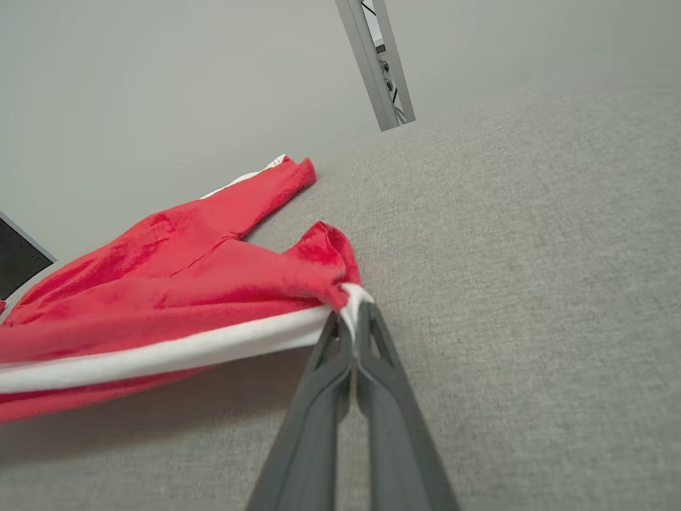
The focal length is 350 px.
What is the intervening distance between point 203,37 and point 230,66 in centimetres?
5.7

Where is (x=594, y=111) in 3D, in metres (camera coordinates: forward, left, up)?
(0.231, -0.174, 0.098)

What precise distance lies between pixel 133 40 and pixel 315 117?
1.068 feet

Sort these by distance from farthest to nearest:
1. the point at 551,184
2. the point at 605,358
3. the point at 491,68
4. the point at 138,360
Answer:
1. the point at 491,68
2. the point at 551,184
3. the point at 138,360
4. the point at 605,358

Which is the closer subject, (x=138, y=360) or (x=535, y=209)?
(x=138, y=360)

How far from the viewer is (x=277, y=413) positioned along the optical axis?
0.510 feet

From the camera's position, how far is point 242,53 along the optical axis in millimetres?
578

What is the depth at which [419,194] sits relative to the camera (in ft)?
0.76

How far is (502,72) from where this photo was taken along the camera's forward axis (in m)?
0.55

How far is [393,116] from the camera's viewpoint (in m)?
0.62

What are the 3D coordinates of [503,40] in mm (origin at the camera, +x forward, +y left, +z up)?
(525, -250, 330)

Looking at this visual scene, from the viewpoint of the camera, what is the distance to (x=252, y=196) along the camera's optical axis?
30.7cm

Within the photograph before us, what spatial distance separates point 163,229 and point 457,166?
0.26 metres

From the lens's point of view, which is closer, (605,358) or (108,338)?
(605,358)

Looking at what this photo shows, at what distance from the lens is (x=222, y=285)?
0.570 ft

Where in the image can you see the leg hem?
(354, 293)

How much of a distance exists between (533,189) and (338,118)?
1.628 feet

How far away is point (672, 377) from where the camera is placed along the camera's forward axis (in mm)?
106
